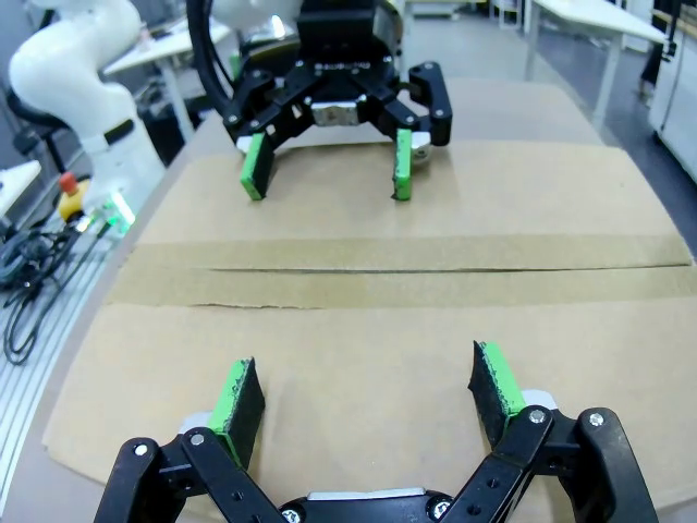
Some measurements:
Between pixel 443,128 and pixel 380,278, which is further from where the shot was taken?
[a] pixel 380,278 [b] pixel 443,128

b

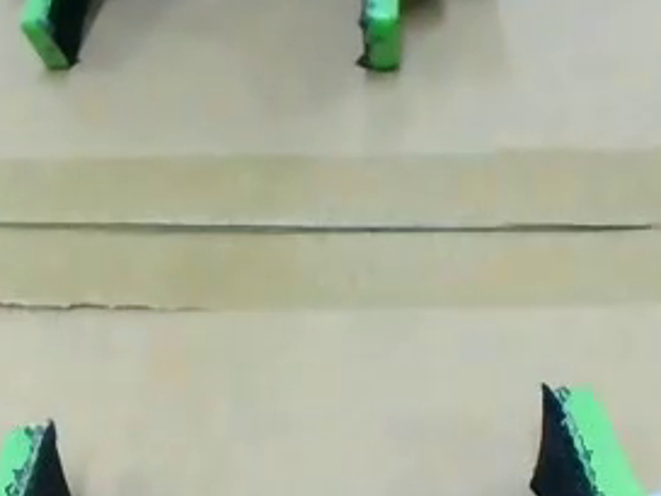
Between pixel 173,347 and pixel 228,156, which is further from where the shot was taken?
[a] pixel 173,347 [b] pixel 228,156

b

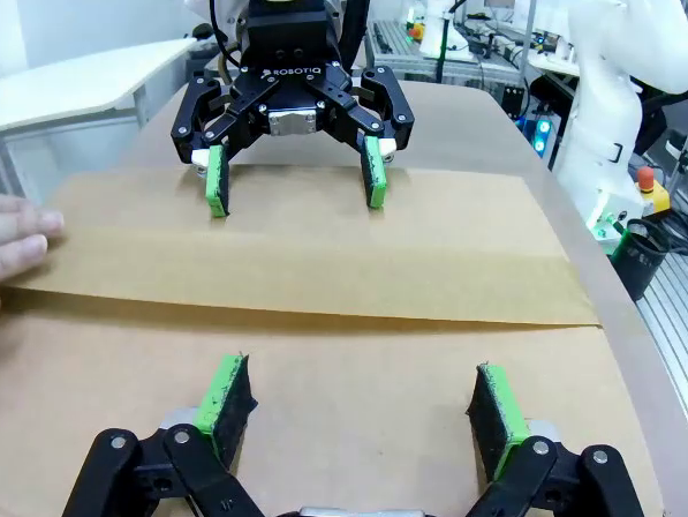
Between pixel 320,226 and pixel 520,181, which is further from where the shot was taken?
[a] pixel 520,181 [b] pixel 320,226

a

